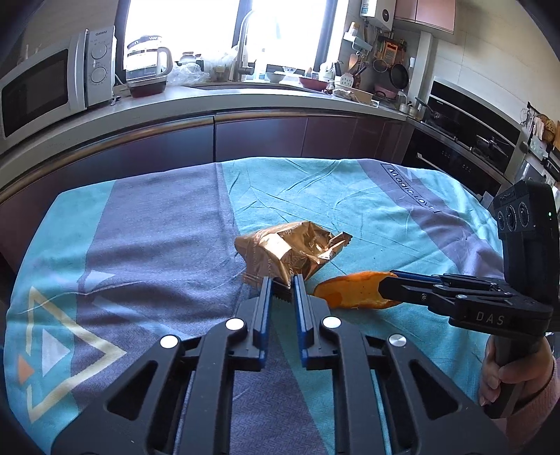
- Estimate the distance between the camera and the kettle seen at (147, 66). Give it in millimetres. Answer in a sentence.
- It's 523 mm away.
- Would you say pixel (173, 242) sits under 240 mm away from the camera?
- yes
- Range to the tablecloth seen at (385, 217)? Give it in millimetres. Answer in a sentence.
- I'd say 277 mm.
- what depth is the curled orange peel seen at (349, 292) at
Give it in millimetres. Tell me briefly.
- Depth: 156 mm.
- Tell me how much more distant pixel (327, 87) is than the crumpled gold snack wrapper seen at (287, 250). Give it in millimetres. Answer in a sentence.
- It's 821 mm farther away.
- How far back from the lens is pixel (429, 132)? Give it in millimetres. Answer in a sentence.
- That's 1124 mm.
